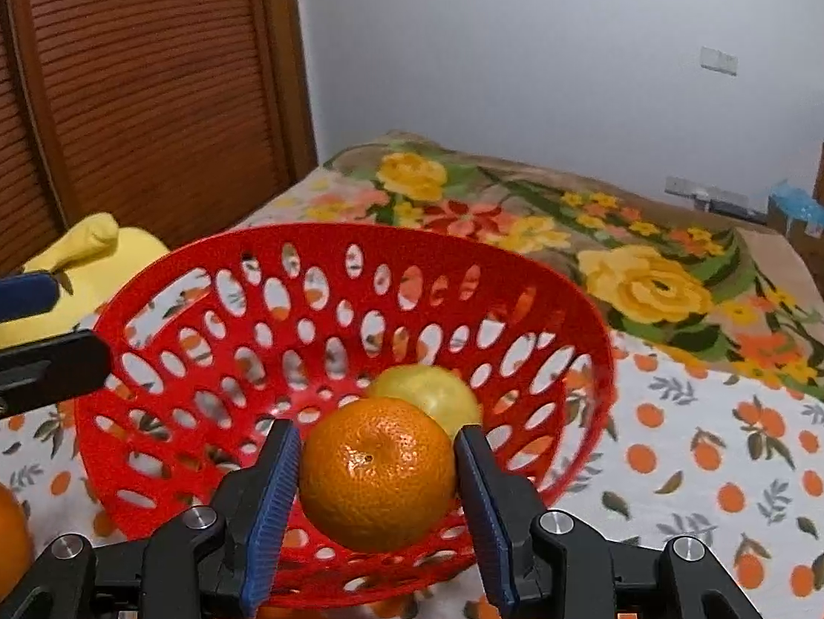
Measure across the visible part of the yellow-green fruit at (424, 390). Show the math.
Physical size ≈ 5.5 cm
Endpoints: (385, 370), (482, 421)
Size in the image = √((482 − 385)² + (421 − 370)²) = 110 px
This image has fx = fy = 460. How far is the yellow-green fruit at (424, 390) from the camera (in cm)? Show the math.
Depth = focal length × physical size / size in the image = 460 × 5.5 / 110 = 23.0 cm
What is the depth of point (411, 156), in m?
1.282
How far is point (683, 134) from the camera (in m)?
1.532
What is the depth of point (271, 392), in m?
0.291
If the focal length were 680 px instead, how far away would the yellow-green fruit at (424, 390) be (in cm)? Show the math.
Depth = focal length × physical size / size in the image = 680 × 5.5 / 110 = 34.0 cm
